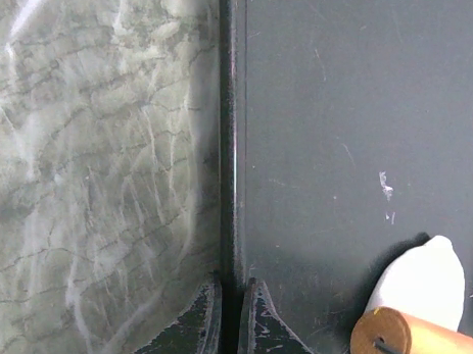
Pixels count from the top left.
From the camera's view, to which side is the brown wooden roller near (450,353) displaced from the gripper, right or left? Answer in JSON.
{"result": "right"}
If a tag for the gripper must sit beside it facing away from the brown wooden roller, should it go on the gripper's left or right side? Answer in JSON.
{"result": "left"}
Sorting the image centre and the black tray near (414,88) by x ascending, which comes first, the centre or the object? Answer in JSON.
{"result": "the centre"}
